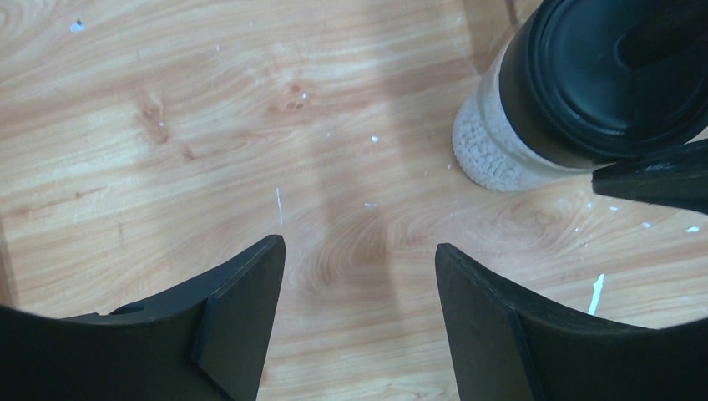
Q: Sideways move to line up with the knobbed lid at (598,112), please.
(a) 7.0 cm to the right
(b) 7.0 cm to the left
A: a
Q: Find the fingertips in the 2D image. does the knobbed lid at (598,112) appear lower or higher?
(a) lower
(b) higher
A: b
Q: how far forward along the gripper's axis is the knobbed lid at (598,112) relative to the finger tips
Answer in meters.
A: 0.008 m
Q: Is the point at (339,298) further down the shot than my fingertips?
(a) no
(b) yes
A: b
